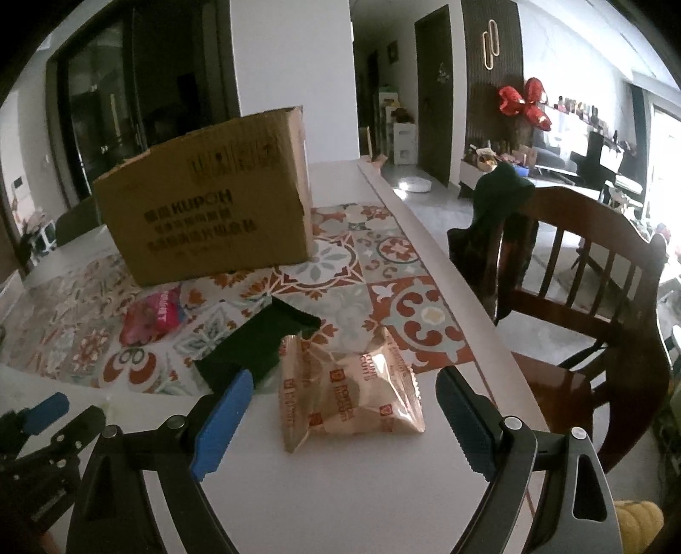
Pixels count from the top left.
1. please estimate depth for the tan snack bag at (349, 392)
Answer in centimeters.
11.8
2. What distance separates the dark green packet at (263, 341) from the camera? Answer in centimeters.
17.8
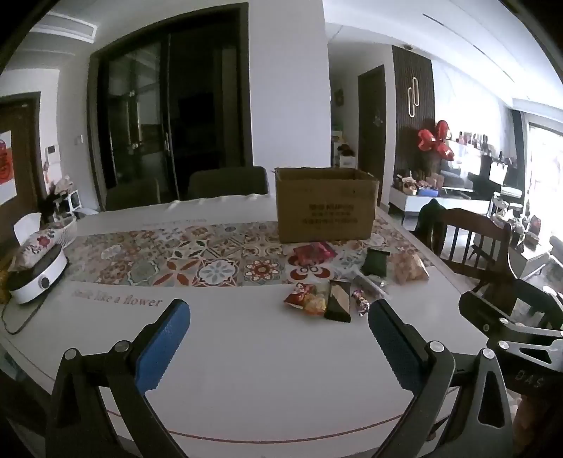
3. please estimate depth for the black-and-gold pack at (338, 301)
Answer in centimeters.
31.4
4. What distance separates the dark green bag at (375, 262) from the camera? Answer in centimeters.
40.1
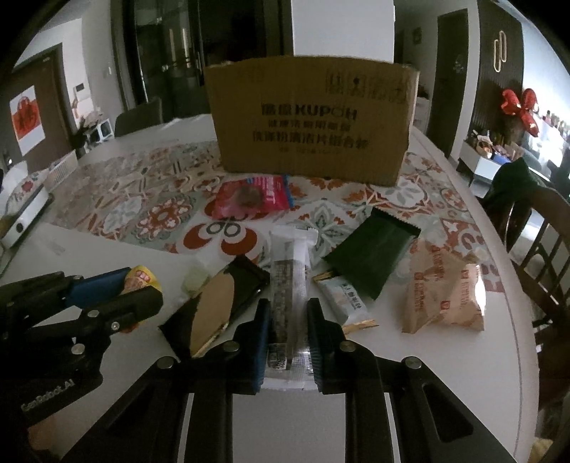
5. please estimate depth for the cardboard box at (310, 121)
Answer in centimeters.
20.6
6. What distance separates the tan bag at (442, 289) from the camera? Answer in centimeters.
11.3
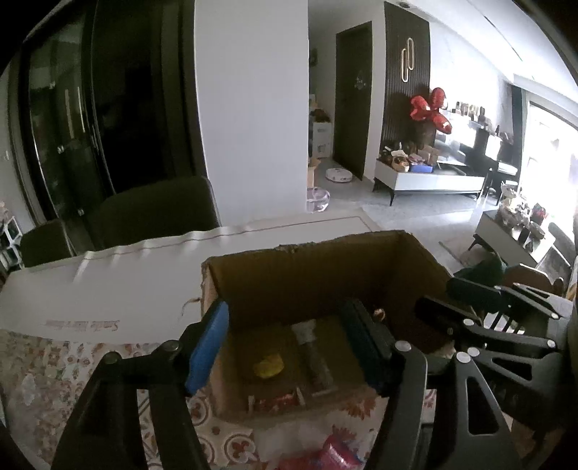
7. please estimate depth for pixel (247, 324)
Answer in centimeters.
27.9
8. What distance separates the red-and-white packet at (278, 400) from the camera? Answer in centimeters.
21.6
